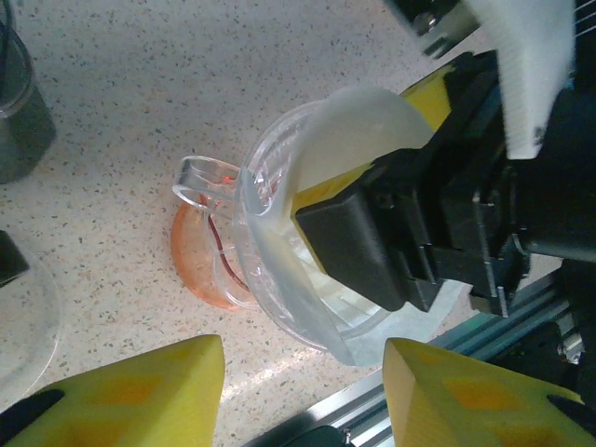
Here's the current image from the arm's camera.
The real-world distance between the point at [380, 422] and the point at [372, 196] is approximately 30.8 centimetres.
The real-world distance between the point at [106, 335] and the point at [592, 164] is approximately 27.8 centimetres.
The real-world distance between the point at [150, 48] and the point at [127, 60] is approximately 2.1 centimetres.
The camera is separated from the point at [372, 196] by 11.5 centimetres.
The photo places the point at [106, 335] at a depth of 25.0 centimetres.
